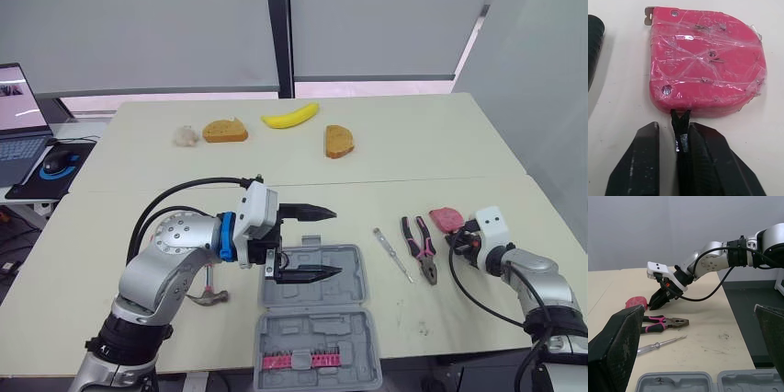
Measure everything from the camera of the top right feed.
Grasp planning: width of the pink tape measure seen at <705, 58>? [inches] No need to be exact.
About 2 in

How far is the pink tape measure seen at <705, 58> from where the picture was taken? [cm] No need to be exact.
About 10 cm

